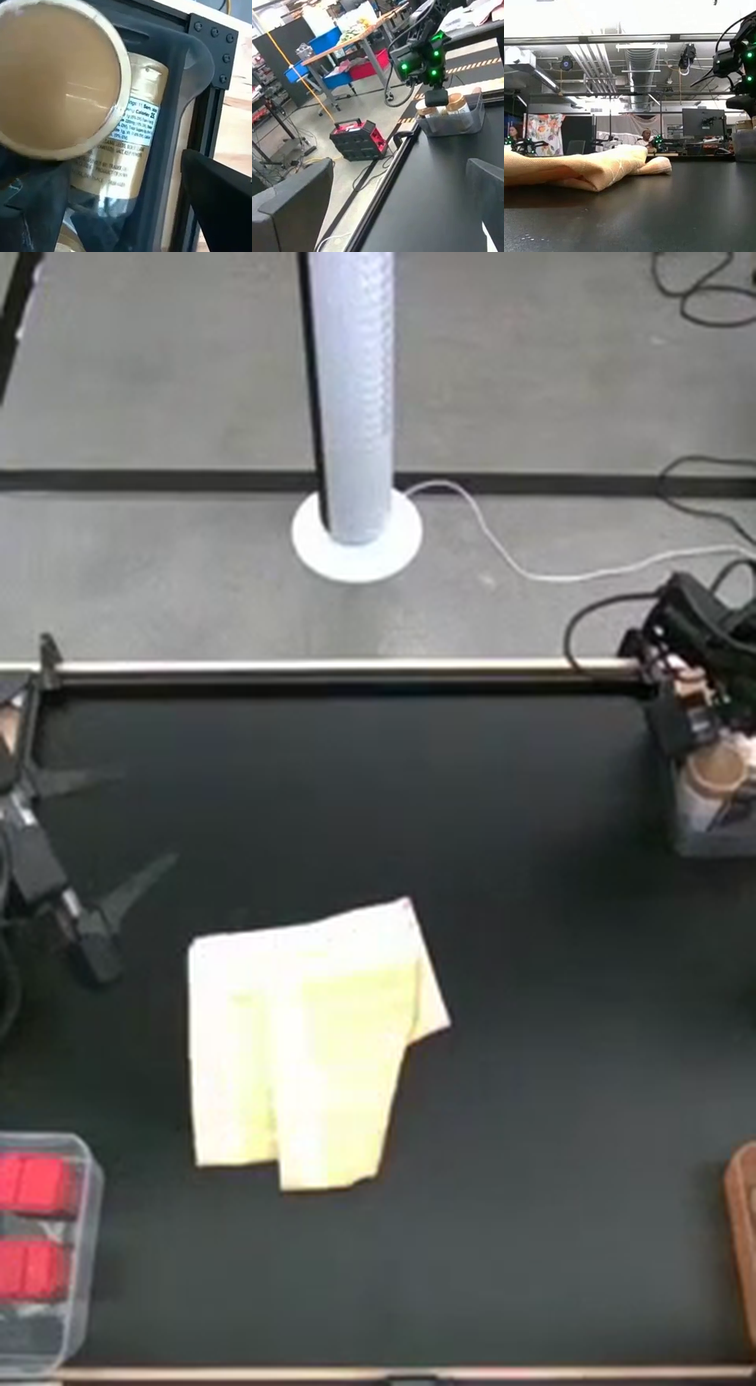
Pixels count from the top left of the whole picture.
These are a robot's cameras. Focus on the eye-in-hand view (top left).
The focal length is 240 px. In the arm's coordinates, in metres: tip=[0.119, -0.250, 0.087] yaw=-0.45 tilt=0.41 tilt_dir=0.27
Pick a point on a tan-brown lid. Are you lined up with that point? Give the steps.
Tan-brown lid: pixel (47, 85)
Where the gripper would land: (83, 132)
Offset right in the image ≈ -0.038 m
Offset up in the image ≈ 0.034 m
Image right, in the arm's axes = (cos(yaw), sin(yaw)) = (cos(-0.45), sin(-0.45)) = (0.900, -0.435)
Image up, in the arm's axes = (-sin(yaw), cos(yaw)) = (0.435, 0.900)
Move = offset right · image right + offset up · image up = -0.038 · (0.900, -0.435) + 0.034 · (0.435, 0.900) = (-0.019, 0.047) m
New position = tip + move = (0.119, -0.250) + (-0.019, 0.047) = (0.100, -0.203) m
Distance to move = √((-0.019)² + 0.047²) = 0.051 m
Lined up (within 0.02 m)? 0.051 ≥ 0.02, so no
